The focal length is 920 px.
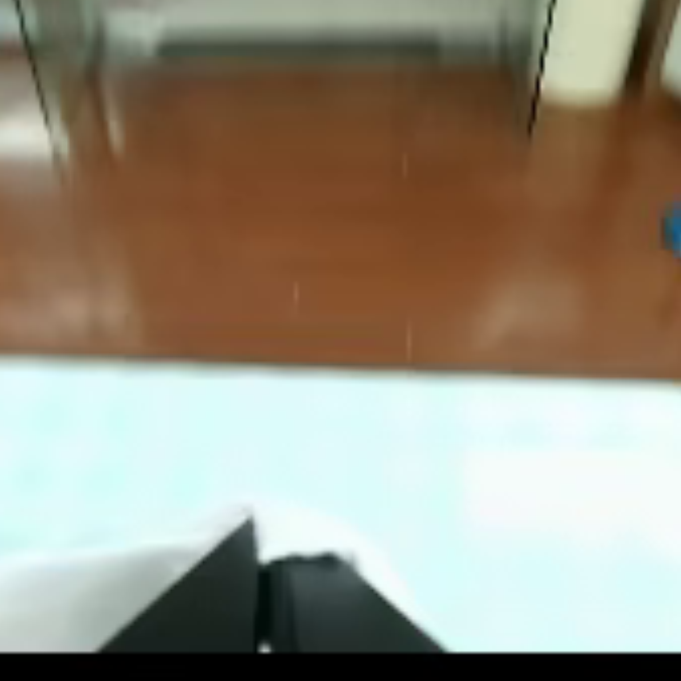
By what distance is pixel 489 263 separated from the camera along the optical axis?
110.6 centimetres

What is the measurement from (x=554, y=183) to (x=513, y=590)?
2.101 feet

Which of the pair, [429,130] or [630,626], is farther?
[429,130]

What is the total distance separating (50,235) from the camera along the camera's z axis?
3.754ft

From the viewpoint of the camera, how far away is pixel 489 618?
2.462ft

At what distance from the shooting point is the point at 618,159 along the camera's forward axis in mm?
1288

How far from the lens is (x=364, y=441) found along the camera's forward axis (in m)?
0.879

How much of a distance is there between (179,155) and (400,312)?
45.6 centimetres

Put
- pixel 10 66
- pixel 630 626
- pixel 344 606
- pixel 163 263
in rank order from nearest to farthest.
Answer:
pixel 344 606
pixel 630 626
pixel 163 263
pixel 10 66

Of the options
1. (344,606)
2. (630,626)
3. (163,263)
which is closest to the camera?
(344,606)

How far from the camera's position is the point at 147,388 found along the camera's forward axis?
0.922 meters

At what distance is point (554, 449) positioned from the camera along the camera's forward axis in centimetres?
88.3

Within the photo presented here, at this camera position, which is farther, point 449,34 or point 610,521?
point 449,34

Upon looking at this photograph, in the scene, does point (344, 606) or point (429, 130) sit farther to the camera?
point (429, 130)

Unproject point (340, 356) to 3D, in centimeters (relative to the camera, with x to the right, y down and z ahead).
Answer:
(0.0, 1.7, 98.4)

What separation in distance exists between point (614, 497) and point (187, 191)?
676mm

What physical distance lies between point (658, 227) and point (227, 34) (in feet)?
2.667

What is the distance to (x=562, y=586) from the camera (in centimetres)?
77.5

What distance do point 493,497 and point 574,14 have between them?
2.765 ft

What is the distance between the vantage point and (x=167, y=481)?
0.840 meters

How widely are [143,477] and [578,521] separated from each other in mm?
391

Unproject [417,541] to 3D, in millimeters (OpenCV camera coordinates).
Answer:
(66, 174, 800)

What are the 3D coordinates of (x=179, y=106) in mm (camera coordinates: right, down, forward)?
(-248, -360, 1416)
